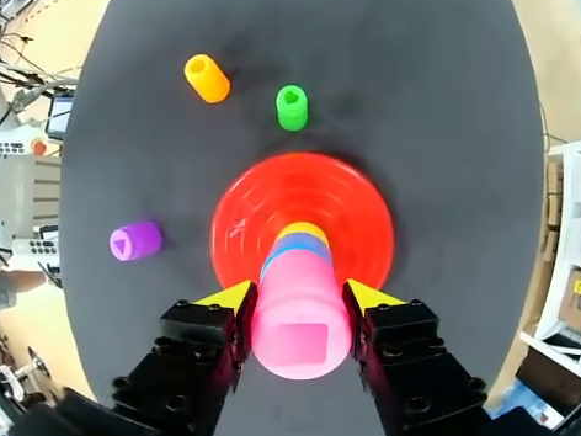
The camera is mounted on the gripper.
I need the actual distance from the spot at x=187, y=65 to the spot at x=324, y=136, not the on-screen one. [mm] Leave out the unit.
Answer:
146
Estimate the camera's range to the spot at x=158, y=116. [mm] Leave out the unit.
Answer:
247
I'd like the distance from the camera to the spot at x=348, y=79. [mm] Leave out the unit.
Answer:
234
Compute the depth of the spot at x=228, y=163 in camera coordinates. [mm] Leave out the unit.
Answer:
248
